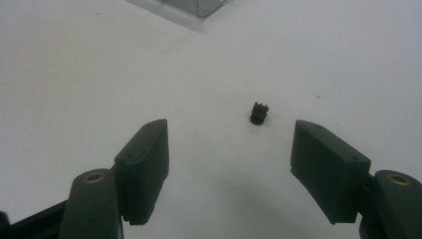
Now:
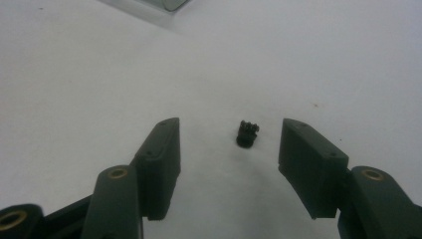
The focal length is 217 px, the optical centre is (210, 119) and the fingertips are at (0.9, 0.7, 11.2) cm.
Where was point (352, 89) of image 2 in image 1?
[353, 85]
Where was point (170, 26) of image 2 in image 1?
[201, 30]
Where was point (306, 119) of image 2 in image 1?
[309, 108]
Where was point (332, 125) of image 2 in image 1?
[332, 113]
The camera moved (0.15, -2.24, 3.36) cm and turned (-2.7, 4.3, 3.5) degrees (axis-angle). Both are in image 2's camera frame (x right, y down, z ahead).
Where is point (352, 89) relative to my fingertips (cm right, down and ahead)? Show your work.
Match in image 1: (353, 85)
Lens distortion: small
With the camera's turn undone = (353, 85) rotated by (2.7, -4.3, -3.5) degrees = (329, 68)
Parallax in x = 329 - 352 = -23 px
Pixels from centre = 329 - 210 = 119 px
Depth = (focal length * move right - pixels from centre * move ahead) / parallax = (217 * 0.15 - 119 * 3.36) / (-23) = (32.55 - 399.84) / (-23) = -367.29 / (-23) = 16.0 cm
Right of the camera: about 10.6 cm
Down from the camera: about -2.3 cm
Offset = (right, down, depth) - fingertips = (10.6, -2.3, 16.0) - (0.9, 0.7, 11.2) = (9.7, -3.0, 4.8) cm
Is that point where the fingertips would close? no
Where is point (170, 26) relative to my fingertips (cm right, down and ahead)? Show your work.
Match in image 1: (201, 30)
Lens distortion: small
With the camera's turn undone = (201, 30) rotated by (2.7, -4.3, -3.5) degrees = (178, 18)
Parallax in x = 178 - 170 = 8 px, too small to triangulate
Depth: about 18.8 cm
Right of the camera = (x - centre x) * depth / focal length = (170 - 210) * 18.8 / 217 = -3.5 cm
Down from the camera = (y - centre y) * depth / focal length = (26 - 119) * 18.8 / 217 = -8.1 cm
Offset = (right, down, depth) - fingertips = (-3.5, -8.1, 18.8) - (0.9, 0.7, 11.2) = (-4.4, -8.8, 7.6) cm
Is that point where the fingertips would close? no
